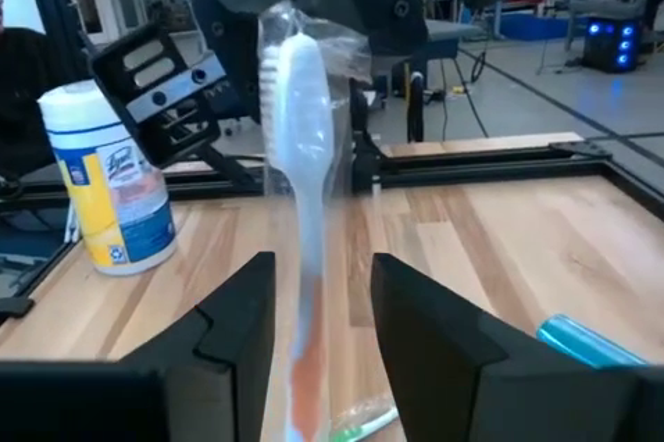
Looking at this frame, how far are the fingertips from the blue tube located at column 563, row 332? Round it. The blue tube located at column 563, row 332 sits 34 cm from the gripper's fingertips.
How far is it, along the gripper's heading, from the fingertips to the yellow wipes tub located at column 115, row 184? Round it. In the pointing direction, the distance still to close between the jaws and the yellow wipes tub located at column 115, row 184 is 36 cm.
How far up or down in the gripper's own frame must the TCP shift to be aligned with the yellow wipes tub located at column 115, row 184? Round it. In the tool frame, the vertical correction needed to align with the yellow wipes tub located at column 115, row 184 is 10 cm down.
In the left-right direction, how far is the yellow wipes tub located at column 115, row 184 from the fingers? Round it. Seen from the wrist camera, the yellow wipes tub located at column 115, row 184 is offset from the fingertips by 19 cm to the left.
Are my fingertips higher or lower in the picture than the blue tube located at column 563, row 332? The fingertips are higher in the picture.
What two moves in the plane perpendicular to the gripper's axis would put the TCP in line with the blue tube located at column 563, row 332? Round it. Aligning the claw with the blue tube located at column 563, row 332 in the gripper's frame takes 21 cm to the right and 17 cm down.
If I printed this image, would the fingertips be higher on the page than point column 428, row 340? Yes.
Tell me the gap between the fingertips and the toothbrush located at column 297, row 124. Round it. The toothbrush located at column 297, row 124 is located 4 cm from the end effector's fingertips.
